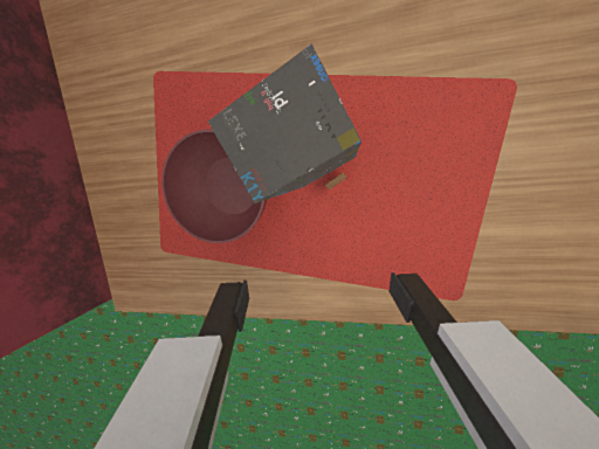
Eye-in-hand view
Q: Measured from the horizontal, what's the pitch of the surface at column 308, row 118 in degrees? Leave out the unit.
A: 0
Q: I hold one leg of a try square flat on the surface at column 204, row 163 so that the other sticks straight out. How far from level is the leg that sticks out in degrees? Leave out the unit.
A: 42
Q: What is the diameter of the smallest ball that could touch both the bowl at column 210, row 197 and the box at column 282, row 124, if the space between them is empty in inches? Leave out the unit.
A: 1.0
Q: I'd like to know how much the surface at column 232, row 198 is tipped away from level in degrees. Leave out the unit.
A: 0
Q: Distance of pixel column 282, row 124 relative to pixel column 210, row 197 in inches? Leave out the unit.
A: 10.6
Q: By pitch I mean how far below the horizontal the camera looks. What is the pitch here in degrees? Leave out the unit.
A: 73
